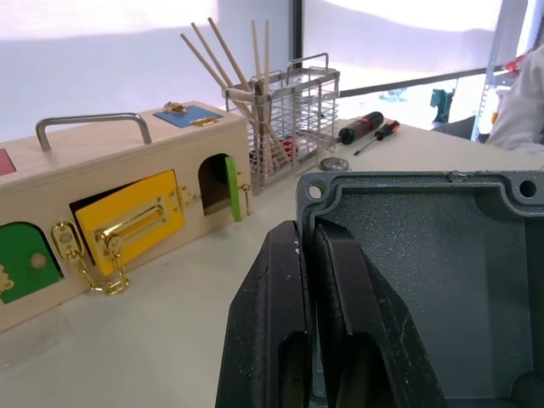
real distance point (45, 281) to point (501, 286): 34 cm
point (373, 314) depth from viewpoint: 6 cm
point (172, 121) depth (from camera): 37 cm
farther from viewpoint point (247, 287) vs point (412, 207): point (412, 207)
